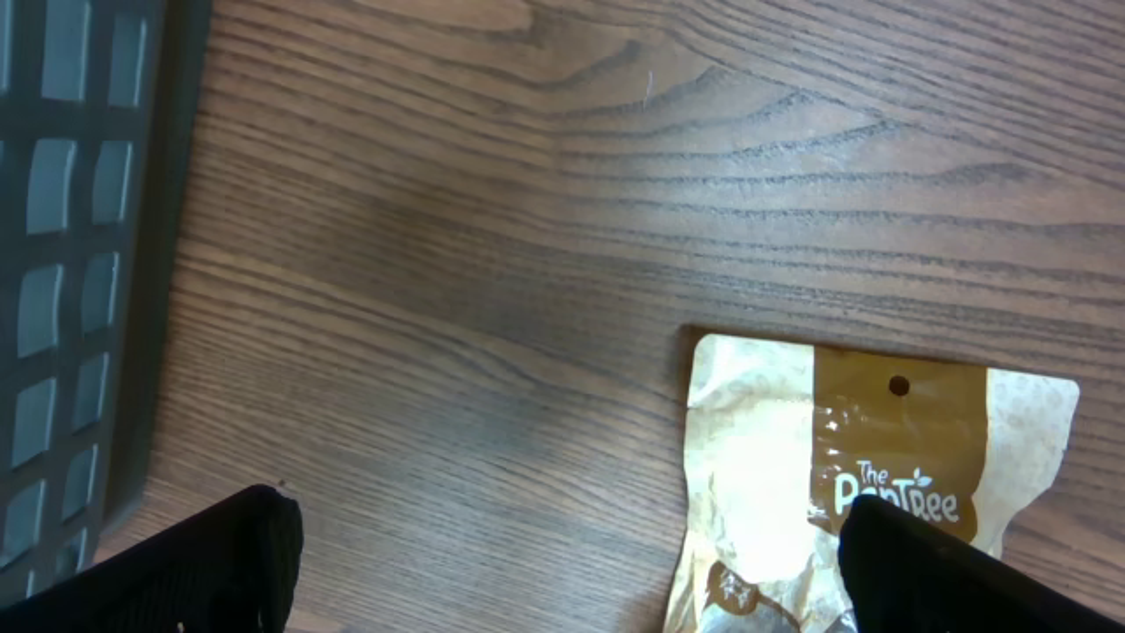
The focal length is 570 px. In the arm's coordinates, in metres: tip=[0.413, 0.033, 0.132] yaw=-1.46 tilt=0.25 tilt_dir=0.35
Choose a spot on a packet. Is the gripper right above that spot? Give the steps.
Packet: pixel (827, 424)
Spot straight below the gripper: (583, 328)
Gap right in the image ~ 0.100 m
Gap up in the image ~ -0.036 m
Image right, in the arm's axes = (cos(yaw), sin(yaw)) = (cos(-1.46), sin(-1.46)) = (0.111, -0.994)
Image up, in the arm's axes = (-sin(yaw), cos(yaw)) = (0.994, 0.111)
Move = gap right * image right + gap up * image up = 0.100 * (0.111, -0.994) + (-0.036) * (0.994, 0.111) = (-0.025, -0.103) m
Goal = tip + move = (0.413, 0.033) + (-0.025, -0.103) = (0.388, -0.070) m
Length of the move = sqrt((-0.025)**2 + (-0.103)**2) = 0.106 m
Lined up (within 0.02 m)? 0.106 >= 0.02, so no
